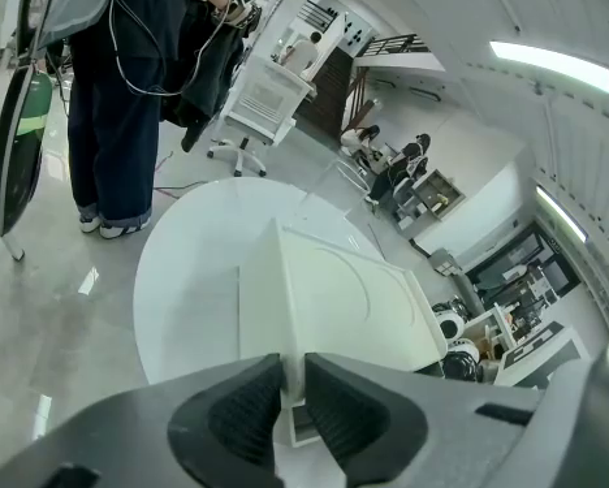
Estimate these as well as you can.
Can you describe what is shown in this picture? A gripper with black fingers is at the edge of a pale, shallow tray on a round white table, in a bright workspace with several people in the background.
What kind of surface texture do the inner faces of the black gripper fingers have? Ridged
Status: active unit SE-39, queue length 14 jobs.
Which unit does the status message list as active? The active unit is SE-39.
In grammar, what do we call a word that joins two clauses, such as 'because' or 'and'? It is called a conjunction.
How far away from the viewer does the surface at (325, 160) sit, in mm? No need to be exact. 3392 millimeters
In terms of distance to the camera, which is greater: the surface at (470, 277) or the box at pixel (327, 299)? the surface at (470, 277)
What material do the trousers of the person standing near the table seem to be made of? Dark denim or similar fabric
